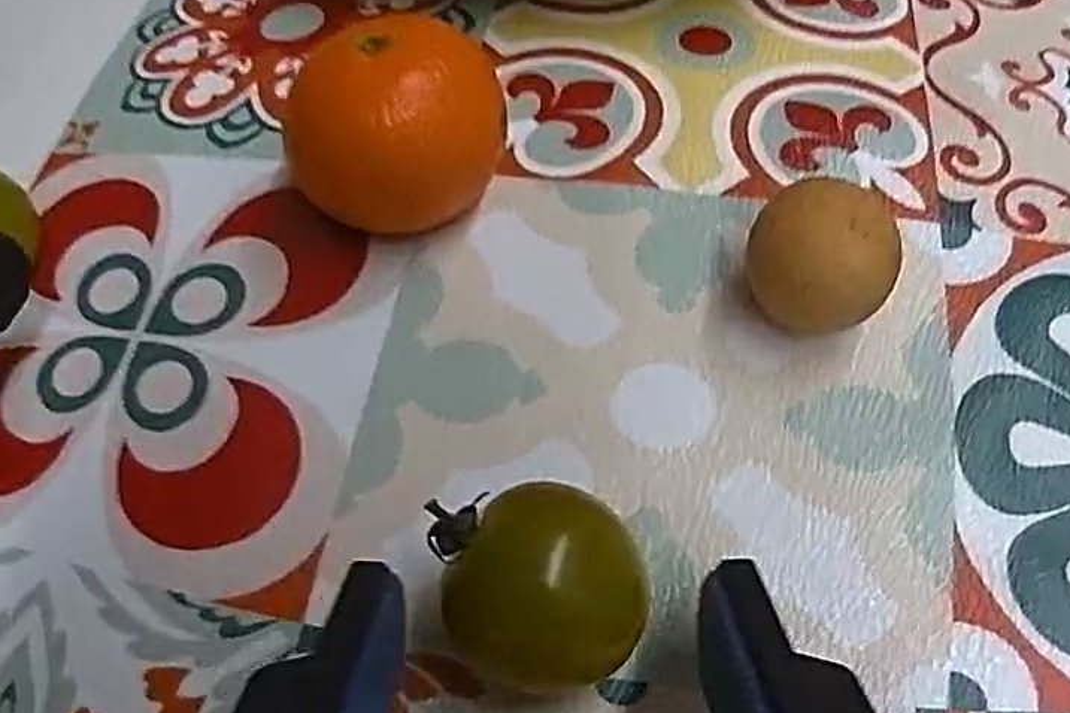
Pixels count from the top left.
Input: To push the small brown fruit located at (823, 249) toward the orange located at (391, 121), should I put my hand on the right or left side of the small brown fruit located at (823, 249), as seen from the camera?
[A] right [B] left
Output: [A]
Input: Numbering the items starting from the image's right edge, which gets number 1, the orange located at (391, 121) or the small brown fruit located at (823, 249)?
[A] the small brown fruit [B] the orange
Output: [A]
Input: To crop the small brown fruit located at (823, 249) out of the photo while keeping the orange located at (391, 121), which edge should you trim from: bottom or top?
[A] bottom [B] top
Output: [A]
